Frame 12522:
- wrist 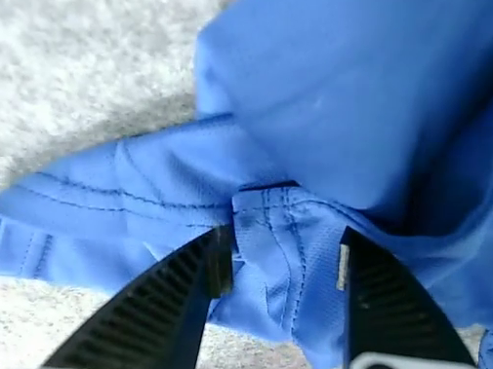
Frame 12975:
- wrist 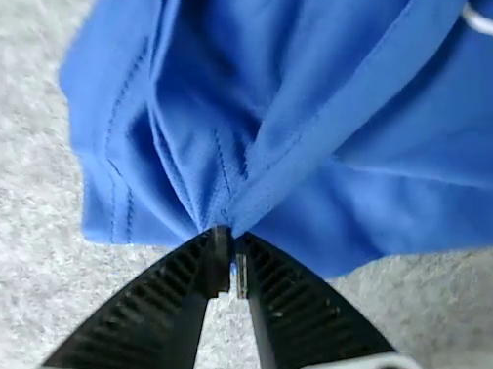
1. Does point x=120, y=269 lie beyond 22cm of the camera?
No
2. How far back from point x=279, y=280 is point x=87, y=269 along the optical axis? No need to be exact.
7cm
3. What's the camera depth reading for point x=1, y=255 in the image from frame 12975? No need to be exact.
17cm
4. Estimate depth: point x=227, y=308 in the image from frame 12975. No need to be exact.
18cm
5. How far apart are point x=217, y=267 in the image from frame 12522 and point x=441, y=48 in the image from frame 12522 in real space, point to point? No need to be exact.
8cm
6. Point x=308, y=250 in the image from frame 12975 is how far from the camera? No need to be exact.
16cm
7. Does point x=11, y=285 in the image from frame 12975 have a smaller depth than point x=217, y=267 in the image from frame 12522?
No
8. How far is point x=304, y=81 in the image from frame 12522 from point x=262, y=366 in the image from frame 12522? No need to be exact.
18cm
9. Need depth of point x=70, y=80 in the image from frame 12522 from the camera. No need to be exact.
12cm
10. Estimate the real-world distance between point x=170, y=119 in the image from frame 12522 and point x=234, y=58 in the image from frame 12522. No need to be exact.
3cm
